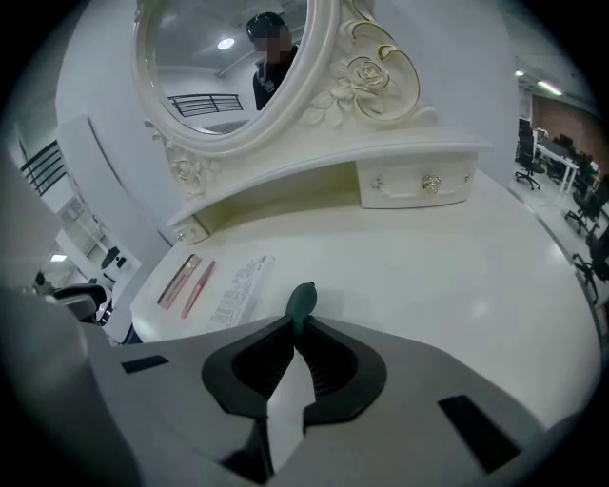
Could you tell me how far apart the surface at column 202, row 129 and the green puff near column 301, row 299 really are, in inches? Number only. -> 18.5
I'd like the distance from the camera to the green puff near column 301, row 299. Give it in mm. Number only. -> 109
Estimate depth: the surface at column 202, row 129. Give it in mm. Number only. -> 274
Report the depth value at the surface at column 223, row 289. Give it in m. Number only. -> 0.190
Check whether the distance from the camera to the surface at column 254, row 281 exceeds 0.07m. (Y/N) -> Y
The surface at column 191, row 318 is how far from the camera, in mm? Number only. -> 167
